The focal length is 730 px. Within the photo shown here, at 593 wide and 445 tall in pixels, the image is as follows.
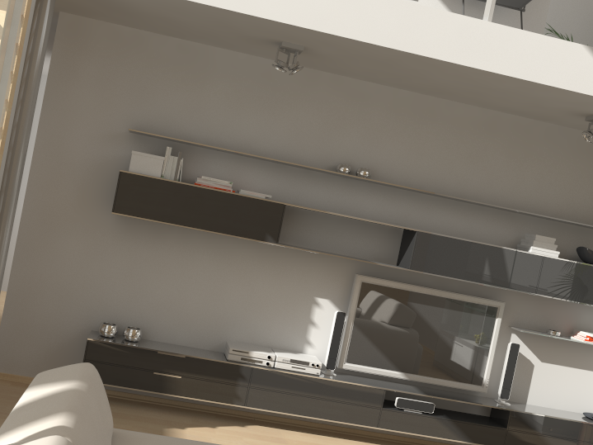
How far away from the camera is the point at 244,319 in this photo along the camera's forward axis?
5546 millimetres

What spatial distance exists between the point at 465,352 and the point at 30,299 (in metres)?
3.34

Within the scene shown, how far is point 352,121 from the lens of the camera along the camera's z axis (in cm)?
564

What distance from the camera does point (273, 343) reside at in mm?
5594

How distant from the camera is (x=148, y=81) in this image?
535cm

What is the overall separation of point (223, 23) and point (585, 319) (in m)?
3.75

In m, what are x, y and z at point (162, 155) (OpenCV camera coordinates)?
(-1.00, -0.50, 5.39)

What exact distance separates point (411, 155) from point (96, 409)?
3803 millimetres

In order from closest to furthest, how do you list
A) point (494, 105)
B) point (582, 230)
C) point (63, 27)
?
point (63, 27)
point (494, 105)
point (582, 230)

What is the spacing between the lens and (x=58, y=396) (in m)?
2.35

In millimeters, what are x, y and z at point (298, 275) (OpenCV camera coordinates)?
(17, 405, 5610)

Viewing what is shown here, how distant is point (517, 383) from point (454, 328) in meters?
0.76

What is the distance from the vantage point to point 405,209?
5.75 metres

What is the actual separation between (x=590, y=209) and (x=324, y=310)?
7.61ft

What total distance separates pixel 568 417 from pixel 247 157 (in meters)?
3.22

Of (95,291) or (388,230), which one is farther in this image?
(388,230)

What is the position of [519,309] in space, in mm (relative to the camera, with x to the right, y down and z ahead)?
(1778, 694, 5952)

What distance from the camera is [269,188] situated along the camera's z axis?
5.54 m

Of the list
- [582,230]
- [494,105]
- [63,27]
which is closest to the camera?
[63,27]

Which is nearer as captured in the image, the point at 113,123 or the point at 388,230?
the point at 113,123

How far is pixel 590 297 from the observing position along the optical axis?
18.8 ft

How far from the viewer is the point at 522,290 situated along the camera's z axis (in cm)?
562
